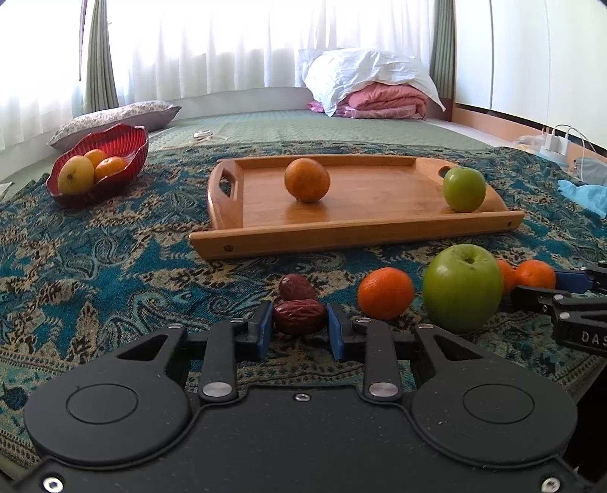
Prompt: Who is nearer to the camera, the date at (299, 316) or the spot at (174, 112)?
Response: The date at (299, 316)

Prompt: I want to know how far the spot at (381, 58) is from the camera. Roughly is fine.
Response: 4 ft

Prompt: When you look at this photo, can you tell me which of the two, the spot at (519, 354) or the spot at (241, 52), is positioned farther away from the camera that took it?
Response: The spot at (241, 52)

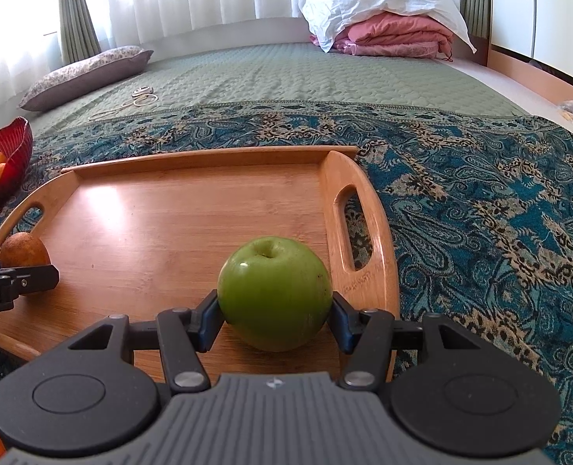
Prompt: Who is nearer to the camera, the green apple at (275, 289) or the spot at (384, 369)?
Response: The spot at (384, 369)

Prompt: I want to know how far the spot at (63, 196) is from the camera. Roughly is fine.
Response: 1 ft

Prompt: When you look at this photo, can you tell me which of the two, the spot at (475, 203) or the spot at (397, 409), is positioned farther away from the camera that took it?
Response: The spot at (475, 203)

